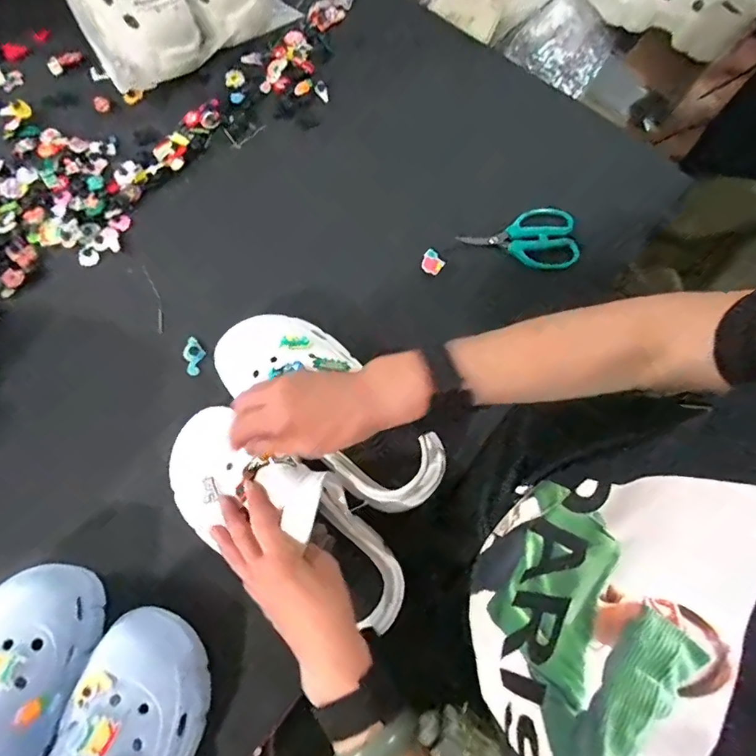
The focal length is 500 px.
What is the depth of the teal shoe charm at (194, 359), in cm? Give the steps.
Edges: (198, 340), (186, 373)
Physical size ≈ 4.3 cm
Size in pixels = √((198 - 186)² + (373 - 340)²) = 35 px
Depth = focal length × physical size / size in pixels = 500 × 4.3 / 35 = 61.4 cm
